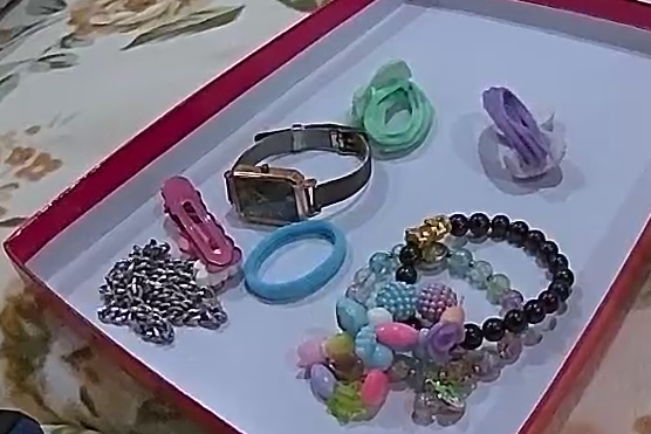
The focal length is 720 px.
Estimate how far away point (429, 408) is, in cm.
21.3
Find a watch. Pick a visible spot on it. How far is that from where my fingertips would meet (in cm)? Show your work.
Where the fingertips would meet: pixel (347, 406), depth ≈ 12.9 cm
Watch: pixel (266, 194), depth ≈ 29.1 cm
Ahead = object depth − fingertip depth = 29.1 − 12.9 = 16.2 cm
Right of the fingertips ≈ -3.1 cm
Down from the fingertips ≈ -4.2 cm
Total distance = √(ahead² + right² + down²) = √(16.2² + (-3.1)² + (-4.2)²) = 17.0 cm
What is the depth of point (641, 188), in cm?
27.3
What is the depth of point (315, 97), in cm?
36.6
